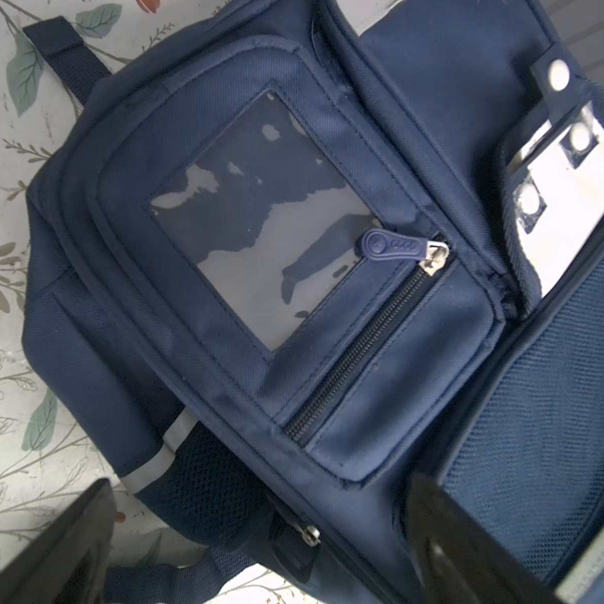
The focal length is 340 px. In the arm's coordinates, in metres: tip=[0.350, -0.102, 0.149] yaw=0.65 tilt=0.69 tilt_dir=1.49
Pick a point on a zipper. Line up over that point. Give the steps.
Zipper: pixel (382, 244)
Where the gripper would land: (166, 409)
Gap right in the picture ≈ 0.076 m
Gap up in the picture ≈ 0.075 m
Picture right, in the arm's axes = (cos(yaw), sin(yaw)) = (cos(0.65), sin(0.65)) = (0.796, 0.605)
Picture up, in the arm's axes = (-sin(yaw), cos(yaw)) = (-0.605, 0.796)
Move = gap right · picture right + gap up · picture up = 0.076 · (0.796, 0.605) + 0.075 · (-0.605, 0.796) = (0.015, 0.106) m
New position = tip + move = (0.350, -0.102) + (0.015, 0.106) = (0.365, 0.004) m
Length of the move = √(0.015² + 0.106²) = 0.107 m
Lined up to begin with (within 0.02 m)? 0.107 ≥ 0.02, so no
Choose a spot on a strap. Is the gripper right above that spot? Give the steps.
Strap: pixel (76, 66)
Where the gripper would land: (166, 409)
Gap right in the picture ≈ -0.043 m
Gap up in the picture ≈ 0.175 m
Picture right, in the arm's axes = (cos(yaw), sin(yaw)) = (cos(0.65), sin(0.65)) = (0.796, 0.605)
Picture up, in the arm's axes = (-sin(yaw), cos(yaw)) = (-0.605, 0.796)
Move = gap right · picture right + gap up · picture up = -0.043 · (0.796, 0.605) + 0.175 · (-0.605, 0.796) = (-0.140, 0.113) m
New position = tip + move = (0.350, -0.102) + (-0.140, 0.113) = (0.210, 0.011) m
Length of the move = √((-0.140)² + 0.113²) = 0.180 m
Lined up (within 0.02 m)? 0.180 ≥ 0.02, so no
